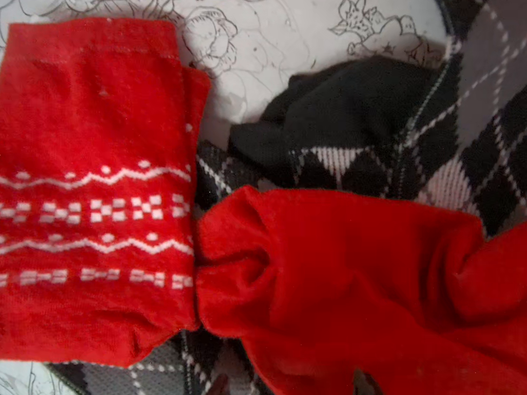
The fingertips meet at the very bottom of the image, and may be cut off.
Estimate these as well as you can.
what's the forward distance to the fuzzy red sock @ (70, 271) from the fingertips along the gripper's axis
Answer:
2.9 cm
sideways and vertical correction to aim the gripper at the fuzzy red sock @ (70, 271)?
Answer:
left: 7.9 cm, then up: 2.0 cm
